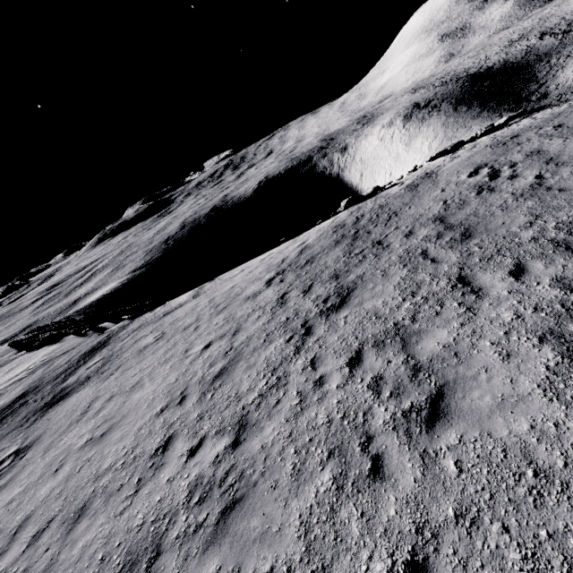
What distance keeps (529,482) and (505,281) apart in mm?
4184

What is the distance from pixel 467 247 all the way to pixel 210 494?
854 cm

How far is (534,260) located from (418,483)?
5522mm

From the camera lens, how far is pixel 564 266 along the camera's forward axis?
233 inches

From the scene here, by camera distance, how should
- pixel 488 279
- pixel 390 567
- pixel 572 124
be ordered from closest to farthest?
pixel 390 567
pixel 488 279
pixel 572 124

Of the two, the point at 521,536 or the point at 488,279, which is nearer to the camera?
the point at 521,536

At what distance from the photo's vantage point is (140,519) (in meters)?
5.62

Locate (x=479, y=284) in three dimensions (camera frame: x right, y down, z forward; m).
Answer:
(4.45, -0.05, 6.61)

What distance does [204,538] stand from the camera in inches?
187

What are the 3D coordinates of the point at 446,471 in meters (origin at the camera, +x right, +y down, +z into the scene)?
(2.23, 2.58, 3.99)

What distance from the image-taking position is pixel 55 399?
41.5 ft

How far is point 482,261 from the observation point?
7.19m

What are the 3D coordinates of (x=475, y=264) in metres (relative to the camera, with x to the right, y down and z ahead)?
(4.77, -0.55, 7.21)

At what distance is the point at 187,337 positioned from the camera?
1159 centimetres

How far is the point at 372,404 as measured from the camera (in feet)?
17.6

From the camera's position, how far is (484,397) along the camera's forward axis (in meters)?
4.54

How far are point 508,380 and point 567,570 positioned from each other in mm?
2302

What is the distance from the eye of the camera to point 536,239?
695 centimetres

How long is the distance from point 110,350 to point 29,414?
390 centimetres

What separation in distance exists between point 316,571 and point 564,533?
289cm

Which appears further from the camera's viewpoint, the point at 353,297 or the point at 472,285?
the point at 353,297

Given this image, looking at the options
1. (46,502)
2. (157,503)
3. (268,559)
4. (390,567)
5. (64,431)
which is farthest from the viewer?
(64,431)

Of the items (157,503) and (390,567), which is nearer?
(390,567)
